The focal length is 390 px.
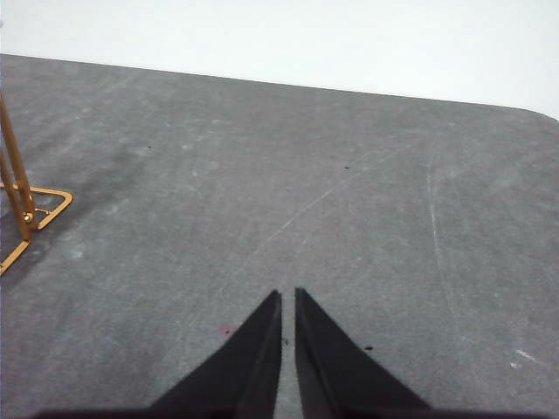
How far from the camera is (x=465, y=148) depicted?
20.93 inches

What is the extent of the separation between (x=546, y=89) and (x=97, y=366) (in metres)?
0.75

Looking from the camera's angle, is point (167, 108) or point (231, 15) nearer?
point (167, 108)

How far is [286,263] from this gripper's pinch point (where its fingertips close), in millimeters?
186

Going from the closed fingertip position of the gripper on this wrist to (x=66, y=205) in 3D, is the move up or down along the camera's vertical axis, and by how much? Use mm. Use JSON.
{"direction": "up", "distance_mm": 32}

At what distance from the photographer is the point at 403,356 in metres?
0.25

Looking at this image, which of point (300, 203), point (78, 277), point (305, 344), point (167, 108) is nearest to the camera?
point (305, 344)

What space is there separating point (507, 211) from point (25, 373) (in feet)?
1.39

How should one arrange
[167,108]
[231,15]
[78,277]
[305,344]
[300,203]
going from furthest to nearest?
[231,15], [167,108], [300,203], [78,277], [305,344]

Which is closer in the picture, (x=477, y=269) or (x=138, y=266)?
(x=138, y=266)

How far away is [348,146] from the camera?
19.82 inches

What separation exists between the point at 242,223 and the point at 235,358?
0.27 metres

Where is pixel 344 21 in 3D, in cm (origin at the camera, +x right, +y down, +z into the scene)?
(9.2, -29.6, 62.5)

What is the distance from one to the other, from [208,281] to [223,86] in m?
0.45

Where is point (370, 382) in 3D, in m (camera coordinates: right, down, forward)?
(0.016, 0.032, 0.073)

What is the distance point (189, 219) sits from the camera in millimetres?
343

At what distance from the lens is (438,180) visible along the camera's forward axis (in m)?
0.45

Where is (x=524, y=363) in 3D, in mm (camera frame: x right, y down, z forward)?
(152, 99, 252)

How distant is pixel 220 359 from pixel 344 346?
1.06 inches

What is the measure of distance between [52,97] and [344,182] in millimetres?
417

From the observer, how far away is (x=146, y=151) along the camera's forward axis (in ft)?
1.44

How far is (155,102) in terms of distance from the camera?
56.0 cm

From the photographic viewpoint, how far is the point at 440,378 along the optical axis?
23.7 centimetres

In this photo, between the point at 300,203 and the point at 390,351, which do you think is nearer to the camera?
the point at 390,351

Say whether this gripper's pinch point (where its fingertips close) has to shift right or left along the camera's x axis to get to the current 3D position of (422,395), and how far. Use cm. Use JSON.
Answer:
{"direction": "right", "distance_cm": 7.7}

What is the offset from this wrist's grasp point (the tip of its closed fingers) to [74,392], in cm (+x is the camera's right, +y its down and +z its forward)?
(-11.3, 6.8, 8.6)

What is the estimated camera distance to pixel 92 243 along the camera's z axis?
30.6 centimetres
